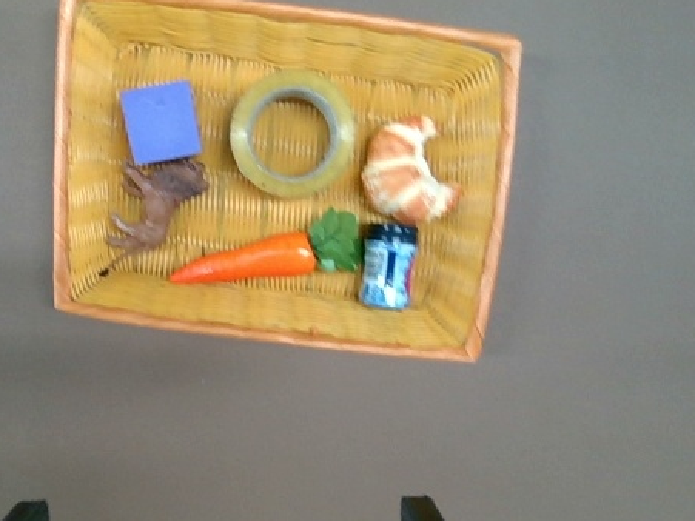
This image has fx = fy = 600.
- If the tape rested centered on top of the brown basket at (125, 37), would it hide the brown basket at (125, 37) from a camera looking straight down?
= no
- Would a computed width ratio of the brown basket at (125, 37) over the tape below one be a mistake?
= yes
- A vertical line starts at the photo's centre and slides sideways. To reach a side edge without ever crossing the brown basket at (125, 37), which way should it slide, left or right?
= right
